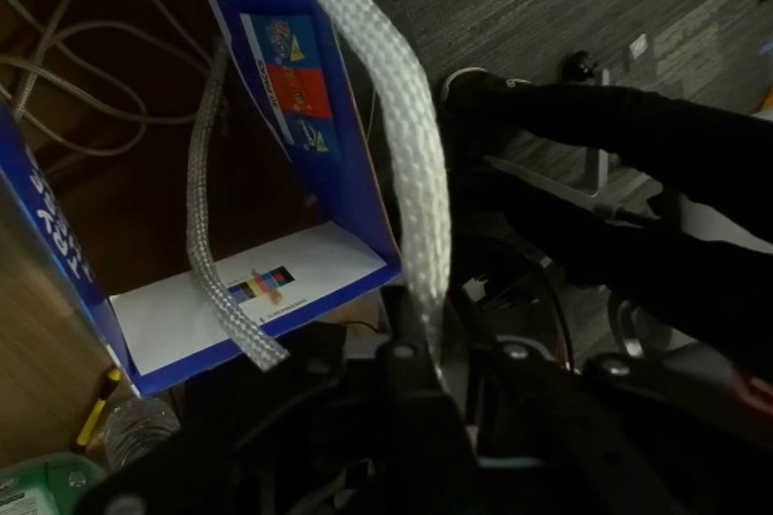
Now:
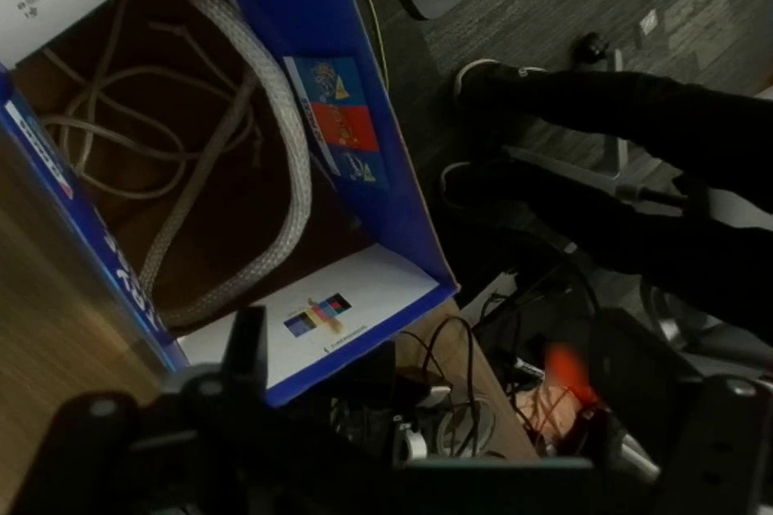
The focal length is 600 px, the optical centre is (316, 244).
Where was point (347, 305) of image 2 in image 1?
[290, 278]
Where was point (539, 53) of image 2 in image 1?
[528, 66]
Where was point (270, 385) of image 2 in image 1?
[199, 350]
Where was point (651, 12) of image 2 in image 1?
[641, 36]
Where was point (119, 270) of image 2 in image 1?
[41, 211]
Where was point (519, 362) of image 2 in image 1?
hidden
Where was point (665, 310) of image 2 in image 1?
[631, 330]
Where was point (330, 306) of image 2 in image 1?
[273, 278]
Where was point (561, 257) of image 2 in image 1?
[533, 269]
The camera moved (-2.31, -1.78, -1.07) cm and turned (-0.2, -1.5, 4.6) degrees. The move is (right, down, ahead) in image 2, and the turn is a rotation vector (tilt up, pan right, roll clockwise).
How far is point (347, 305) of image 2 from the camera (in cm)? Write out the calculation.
Match in image 1: (290, 278)
Lens distortion: small
Corrected for the turn = (290, 278) rotated by (0.2, 1.5, -4.6) degrees = (308, 277)
Parallax in x = 308 − 347 = -39 px
Pixels from centre = 308 − 316 = -8 px
Depth = (focal length × move right − pixels from centre × move ahead) ÷ parallax = (600 × (-2.31) − (-8) × (-1.07)) ÷ (-39) = (-1386 − 8.56) ÷ (-39) = -1394.56 ÷ (-39) = 35.8 cm
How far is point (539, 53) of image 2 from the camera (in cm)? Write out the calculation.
Match in image 1: (528, 66)
Lens distortion: small
Corrected for the turn = (528, 66) rotated by (0.2, 1.5, -4.6) degrees = (531, 45)
Parallax in x = 531 − 539 = -8 px, too small to triangulate
Estimated depth ≈ 151.0 cm
